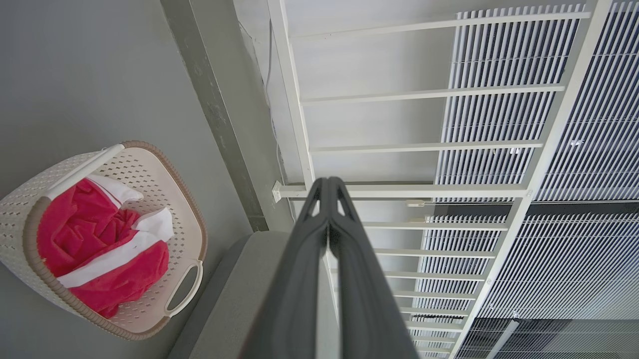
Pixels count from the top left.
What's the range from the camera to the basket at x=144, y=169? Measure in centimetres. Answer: Its depth is about 40.4 cm.
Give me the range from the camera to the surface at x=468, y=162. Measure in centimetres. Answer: The surface at x=468, y=162 sits about 86.5 cm away.
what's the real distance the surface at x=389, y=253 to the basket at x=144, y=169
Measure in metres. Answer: About 1.069 m.
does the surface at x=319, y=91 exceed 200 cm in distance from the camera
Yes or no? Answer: no
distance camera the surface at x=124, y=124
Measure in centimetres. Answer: The camera is 47.0 cm from the surface at x=124, y=124.
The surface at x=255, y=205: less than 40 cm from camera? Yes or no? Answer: no
